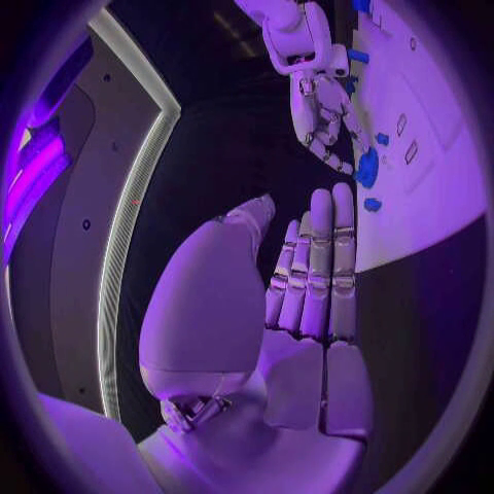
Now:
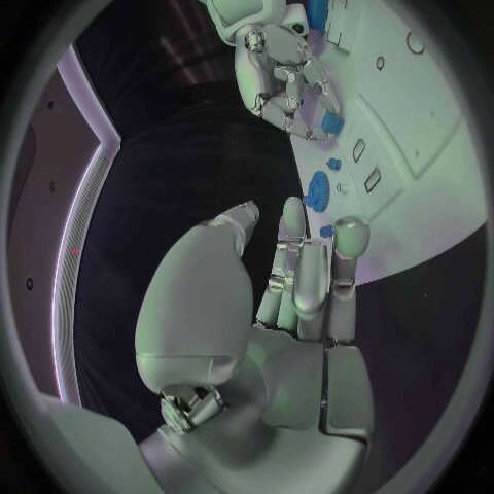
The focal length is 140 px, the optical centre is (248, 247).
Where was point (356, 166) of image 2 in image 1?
[399, 139]
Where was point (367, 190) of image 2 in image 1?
[407, 162]
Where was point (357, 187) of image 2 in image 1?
[400, 160]
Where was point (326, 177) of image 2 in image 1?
[375, 151]
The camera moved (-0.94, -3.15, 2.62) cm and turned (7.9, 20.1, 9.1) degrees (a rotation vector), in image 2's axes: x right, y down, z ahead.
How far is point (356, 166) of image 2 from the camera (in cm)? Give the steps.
Match in image 1: (399, 139)
Lens distortion: too large to triangulate
Depth ≈ 12.7 cm
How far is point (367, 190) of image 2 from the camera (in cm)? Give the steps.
Match in image 1: (407, 162)
Lens distortion: too large to triangulate
Depth ≈ 11.5 cm
